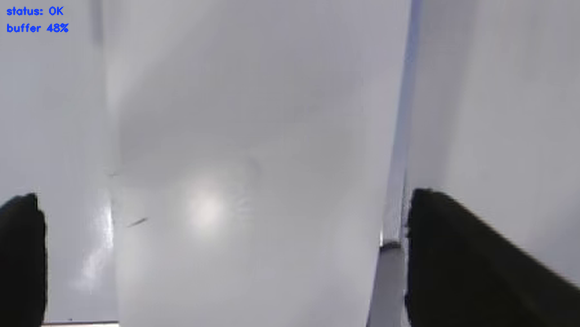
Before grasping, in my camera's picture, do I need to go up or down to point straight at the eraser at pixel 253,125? Up
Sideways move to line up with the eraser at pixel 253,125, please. Right by 0.7 cm
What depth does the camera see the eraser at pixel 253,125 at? 13.3 cm
